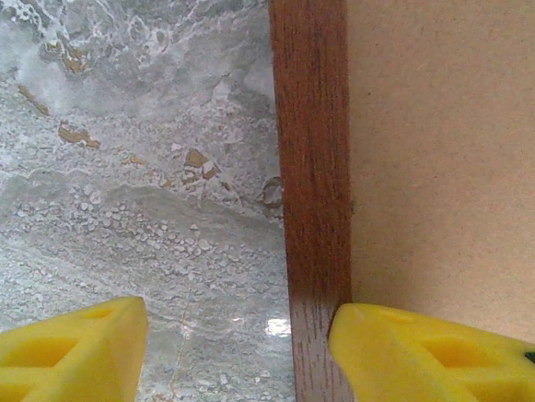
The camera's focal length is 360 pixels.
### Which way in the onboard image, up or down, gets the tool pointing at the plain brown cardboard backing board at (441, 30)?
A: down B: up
B

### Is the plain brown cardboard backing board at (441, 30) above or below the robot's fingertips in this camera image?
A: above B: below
A

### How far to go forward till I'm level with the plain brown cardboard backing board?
0.7in

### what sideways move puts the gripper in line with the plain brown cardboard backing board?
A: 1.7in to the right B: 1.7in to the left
A

